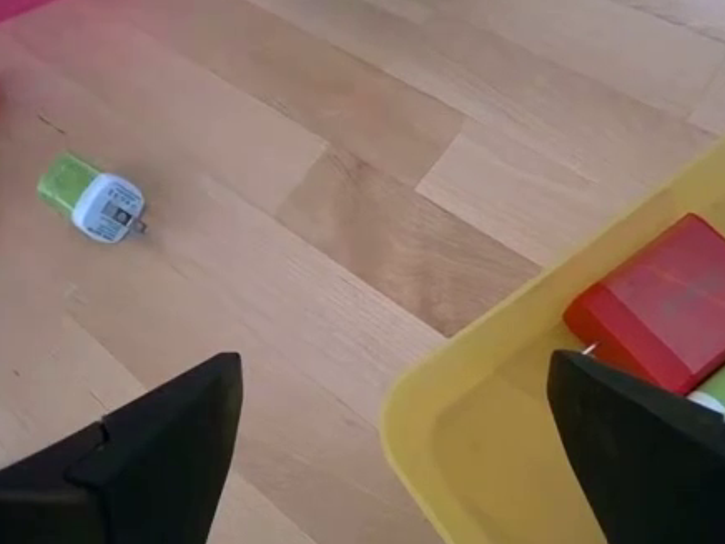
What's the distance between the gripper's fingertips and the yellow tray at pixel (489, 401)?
Around 110 mm to the yellow tray at pixel (489, 401).
